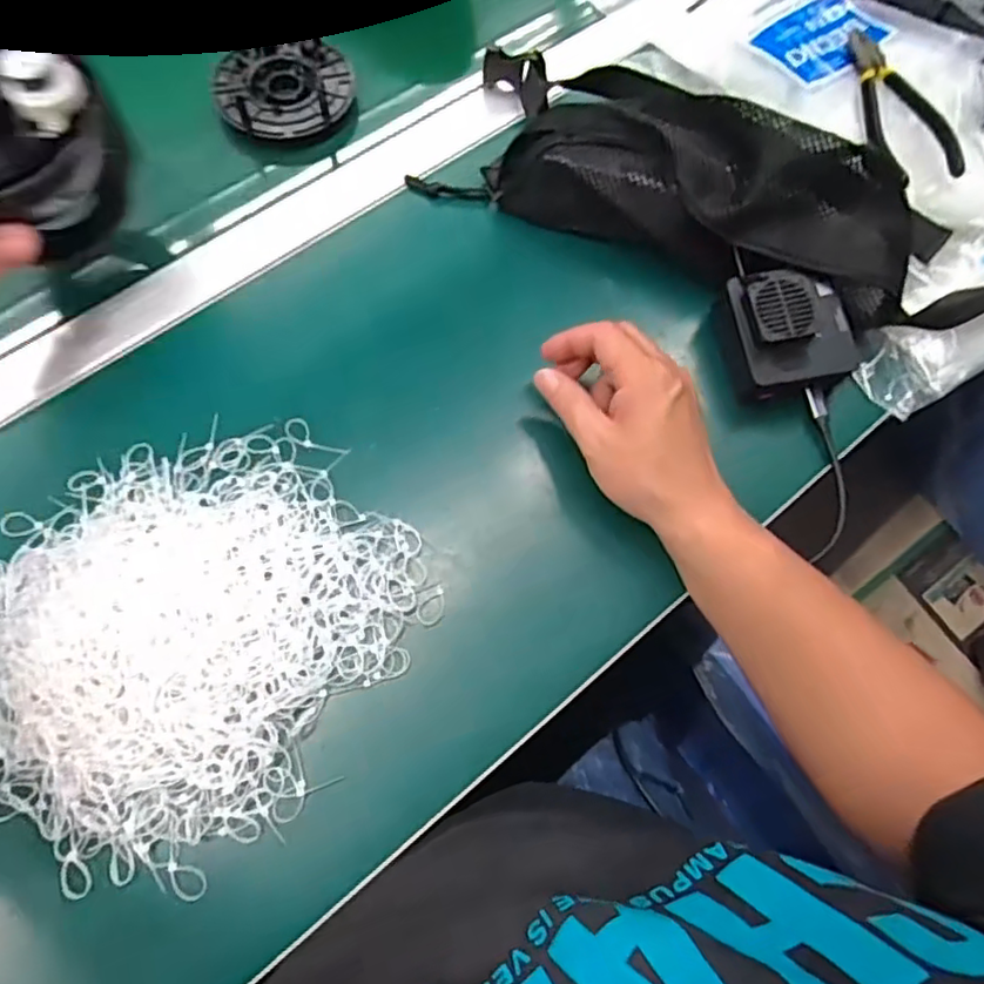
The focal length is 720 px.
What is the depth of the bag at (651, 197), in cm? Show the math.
Edge pixels: (482, 83), (937, 224)
Real span parallel to the image plane ≈ 33.1 cm
Span in pixels = √((937 − 482)² + (224 − 83)²) = 476 px
Depth = focal length × real span ÷ span in pixels = 720 × 33.1 ÷ 476 = 50.1 cm
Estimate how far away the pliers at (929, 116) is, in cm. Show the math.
Edge pixels: (847, 42), (965, 171)
Real span parallel to the image plane ≈ 12.3 cm
Span in pixels = √((965 − 847)² + (171 − 42)²) = 175 px
Depth = focal length × real span ÷ span in pixels = 720 × 12.3 ÷ 175 = 50.6 cm
